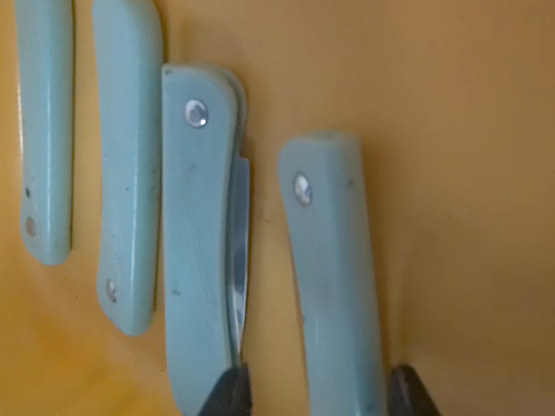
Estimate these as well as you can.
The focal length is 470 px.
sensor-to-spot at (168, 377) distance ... 165 millimeters
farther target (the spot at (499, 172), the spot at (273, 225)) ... the spot at (273, 225)
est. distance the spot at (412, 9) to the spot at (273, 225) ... 60 millimeters
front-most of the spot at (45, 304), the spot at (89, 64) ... the spot at (89, 64)
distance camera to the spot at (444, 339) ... 101 millimeters
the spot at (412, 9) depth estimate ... 84 millimeters
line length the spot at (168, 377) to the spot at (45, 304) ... 58 millimeters
